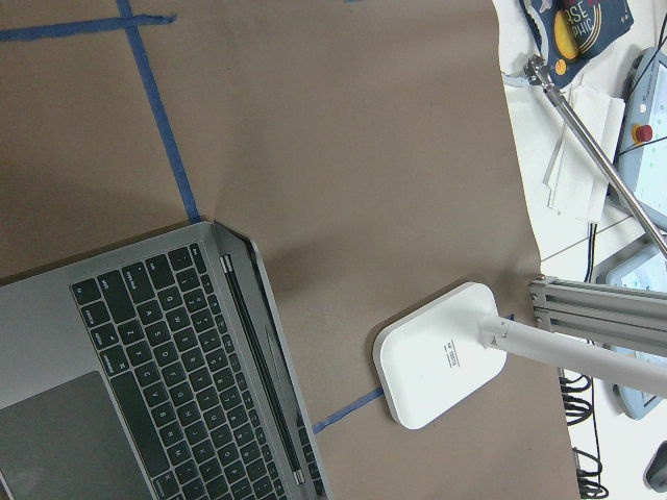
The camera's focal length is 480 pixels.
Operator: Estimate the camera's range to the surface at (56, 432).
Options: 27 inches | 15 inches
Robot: 15 inches
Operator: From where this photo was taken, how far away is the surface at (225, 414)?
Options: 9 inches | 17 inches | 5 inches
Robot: 17 inches
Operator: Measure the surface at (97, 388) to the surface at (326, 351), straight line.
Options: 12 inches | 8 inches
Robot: 8 inches
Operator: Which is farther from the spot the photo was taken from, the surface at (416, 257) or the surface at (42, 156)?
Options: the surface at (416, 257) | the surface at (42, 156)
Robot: the surface at (416, 257)
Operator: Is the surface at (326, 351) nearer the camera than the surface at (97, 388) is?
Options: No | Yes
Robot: No
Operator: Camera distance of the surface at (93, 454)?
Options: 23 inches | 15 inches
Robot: 15 inches
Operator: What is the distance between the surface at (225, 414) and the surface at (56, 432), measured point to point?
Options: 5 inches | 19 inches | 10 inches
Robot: 5 inches
